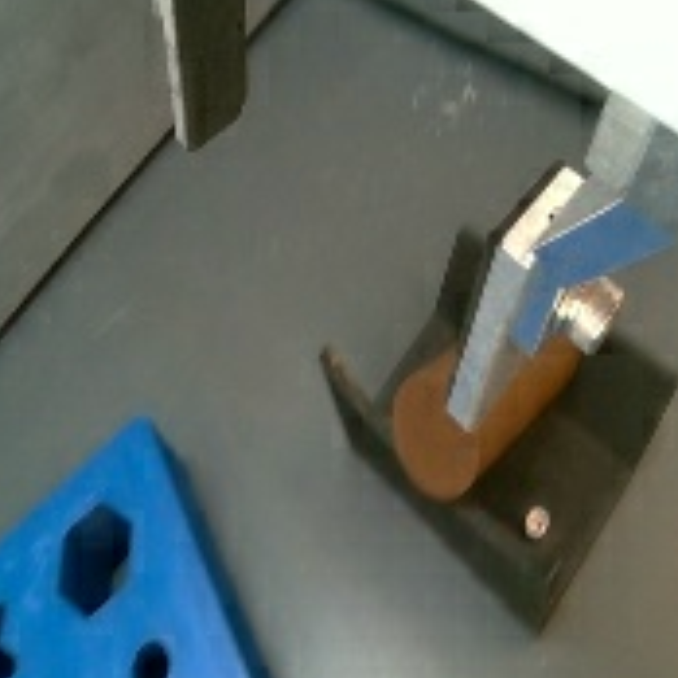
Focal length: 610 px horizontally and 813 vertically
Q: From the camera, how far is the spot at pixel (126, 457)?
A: 0.310 meters
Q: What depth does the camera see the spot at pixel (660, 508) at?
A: 0.298 meters
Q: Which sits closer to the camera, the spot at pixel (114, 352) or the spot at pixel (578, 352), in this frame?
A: The spot at pixel (578, 352)
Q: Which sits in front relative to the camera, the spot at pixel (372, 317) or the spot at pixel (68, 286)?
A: The spot at pixel (372, 317)
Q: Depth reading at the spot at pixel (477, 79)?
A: 0.435 meters
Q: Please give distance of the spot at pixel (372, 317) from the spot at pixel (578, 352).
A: 0.119 meters
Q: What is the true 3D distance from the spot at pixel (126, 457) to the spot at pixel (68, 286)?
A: 0.176 meters
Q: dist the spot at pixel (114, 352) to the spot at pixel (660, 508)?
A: 0.327 meters
